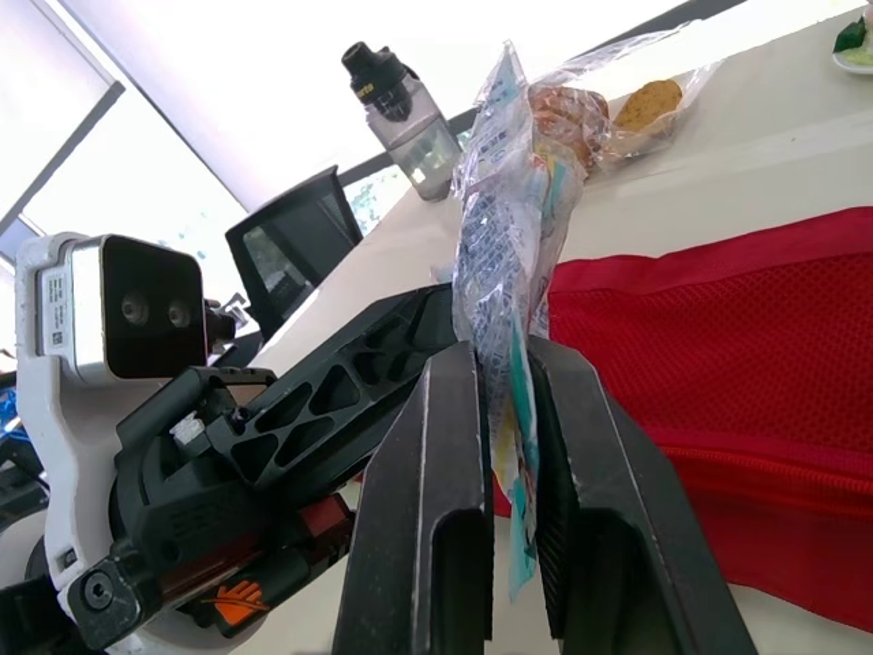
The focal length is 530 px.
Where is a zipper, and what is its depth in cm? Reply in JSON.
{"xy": [756, 478], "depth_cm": 19.5}
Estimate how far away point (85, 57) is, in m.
1.20
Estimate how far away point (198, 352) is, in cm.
17.7
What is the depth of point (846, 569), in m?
0.17
